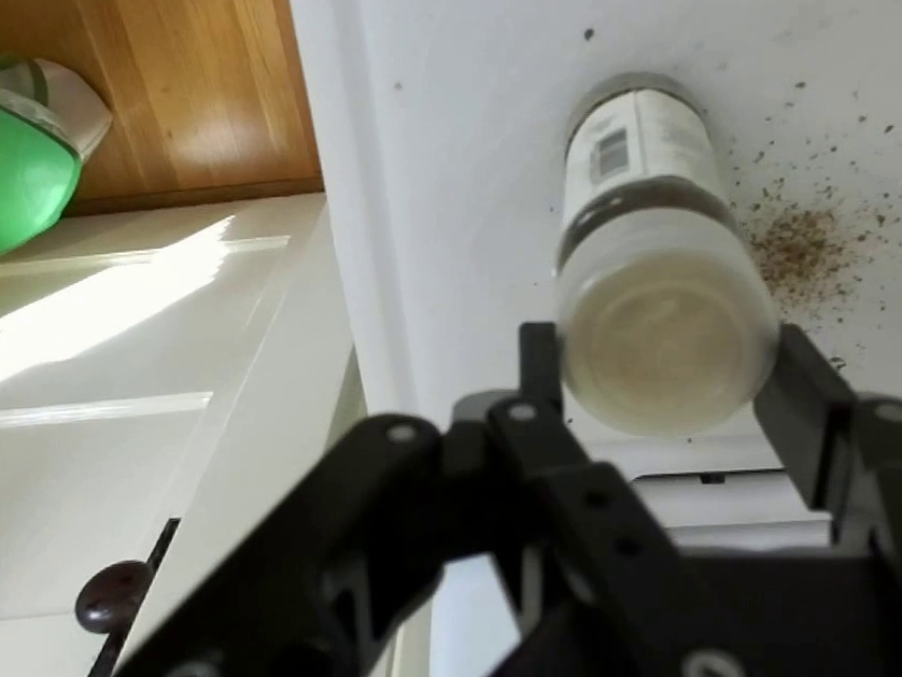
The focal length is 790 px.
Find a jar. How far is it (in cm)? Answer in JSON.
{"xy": [661, 264], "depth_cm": 15.4}
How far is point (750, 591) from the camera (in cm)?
8.9
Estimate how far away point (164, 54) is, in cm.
122.2
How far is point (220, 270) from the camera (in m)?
1.140
